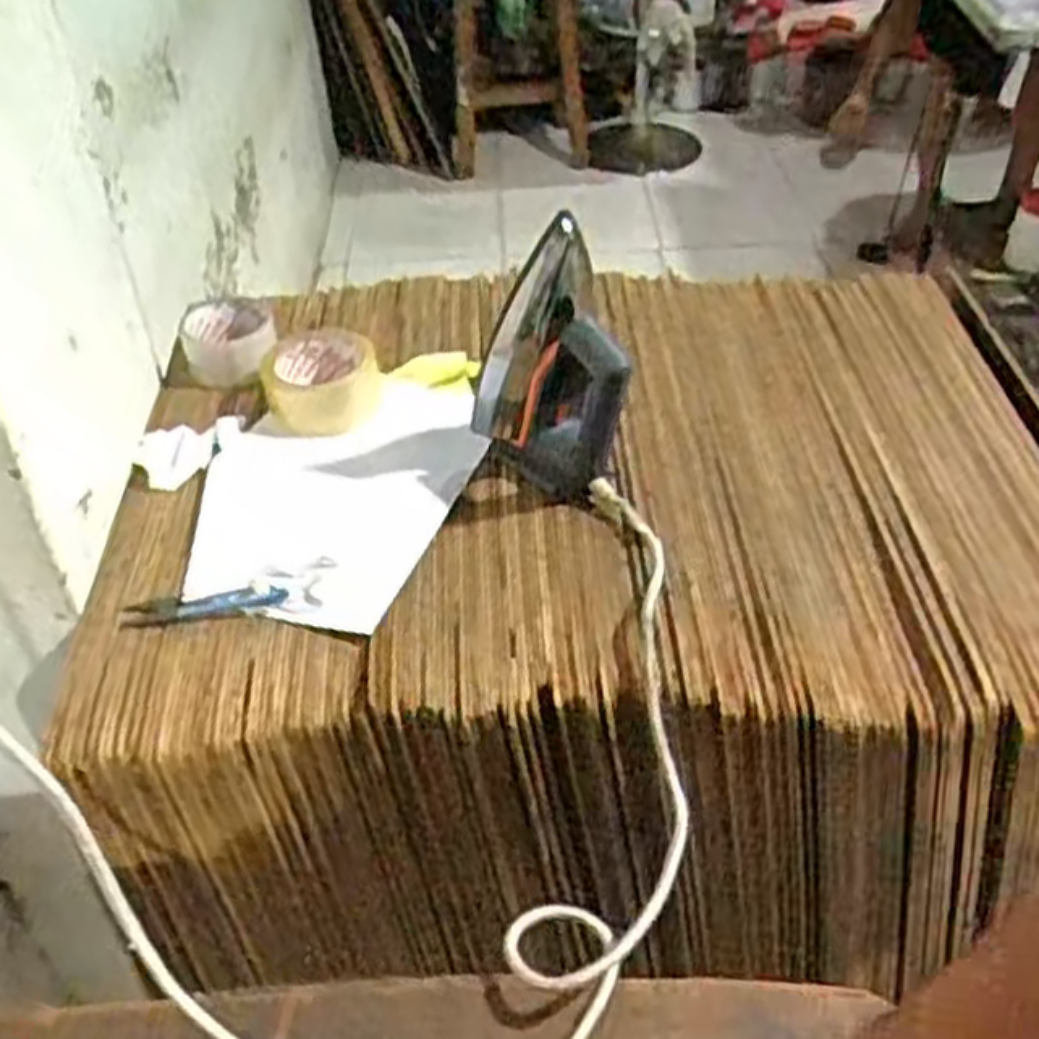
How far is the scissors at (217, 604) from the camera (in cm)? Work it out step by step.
Edges: (124, 608), (338, 566)
Actual size across the line of sight ≈ 15.8 cm
Size in the image = √((338 - 124)² + (608 - 566)²) = 218 px
Focal length ≈ 1130 px
Depth = focal length · actual size / size in the image = 1130 · 15.8 / 218 = 81.9 cm
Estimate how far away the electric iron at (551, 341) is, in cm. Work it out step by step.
Edges: (576, 221), (517, 473)
Actual size across the line of sight ≈ 20.2 cm
Size in the image = √((576 - 517)² + (473 - 221)²) = 259 px
Depth = focal length · actual size / size in the image = 1130 · 20.2 / 259 = 88.1 cm
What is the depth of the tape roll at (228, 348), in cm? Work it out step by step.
Edges: (178, 339), (277, 339)
Actual size across the line of sight ≈ 9.3 cm
Size in the image = 277 - 178 = 99 px
Depth = focal length · actual size / size in the image = 1130 · 9.3 / 99 = 106.2 cm
